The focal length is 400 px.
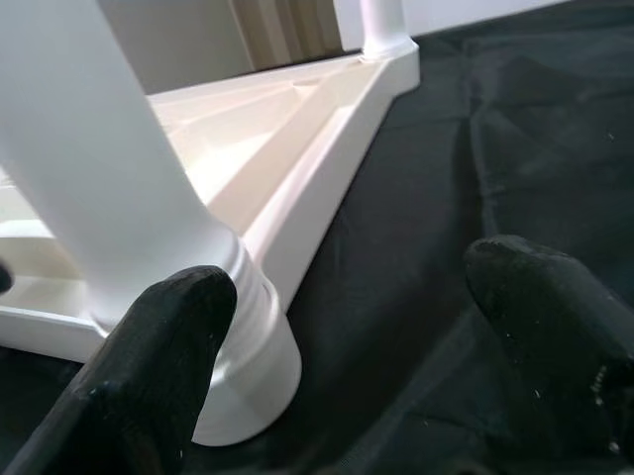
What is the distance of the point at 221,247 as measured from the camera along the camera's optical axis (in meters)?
0.11

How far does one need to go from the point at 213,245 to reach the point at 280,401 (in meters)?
0.06

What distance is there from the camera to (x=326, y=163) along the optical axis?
221 millimetres

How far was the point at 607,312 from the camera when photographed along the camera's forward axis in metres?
0.06

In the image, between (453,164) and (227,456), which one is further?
(453,164)

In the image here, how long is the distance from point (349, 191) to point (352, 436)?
0.16m

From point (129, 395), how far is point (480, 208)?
0.618 feet

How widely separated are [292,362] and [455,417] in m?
0.05

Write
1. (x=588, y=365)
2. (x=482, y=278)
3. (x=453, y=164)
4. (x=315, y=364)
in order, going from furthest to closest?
(x=453, y=164)
(x=315, y=364)
(x=482, y=278)
(x=588, y=365)

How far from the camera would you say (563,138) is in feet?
0.82

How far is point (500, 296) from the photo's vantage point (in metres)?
0.09

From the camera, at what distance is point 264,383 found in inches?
4.84

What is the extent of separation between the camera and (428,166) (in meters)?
0.26

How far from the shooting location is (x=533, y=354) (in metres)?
0.07

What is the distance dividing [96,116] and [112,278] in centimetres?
4.2

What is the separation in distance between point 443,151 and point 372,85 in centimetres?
8.6

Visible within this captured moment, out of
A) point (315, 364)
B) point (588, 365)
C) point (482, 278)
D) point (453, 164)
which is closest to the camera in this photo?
point (588, 365)

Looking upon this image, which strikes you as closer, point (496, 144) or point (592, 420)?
point (592, 420)

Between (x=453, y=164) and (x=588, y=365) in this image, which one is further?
(x=453, y=164)

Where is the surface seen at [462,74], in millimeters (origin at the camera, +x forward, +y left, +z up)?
(412, -150, 164)

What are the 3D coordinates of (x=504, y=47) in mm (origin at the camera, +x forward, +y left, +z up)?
(455, -214, 213)

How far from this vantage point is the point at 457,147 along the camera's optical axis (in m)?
0.27

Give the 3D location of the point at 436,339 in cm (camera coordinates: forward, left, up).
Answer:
(14.2, -4.2, -3.8)
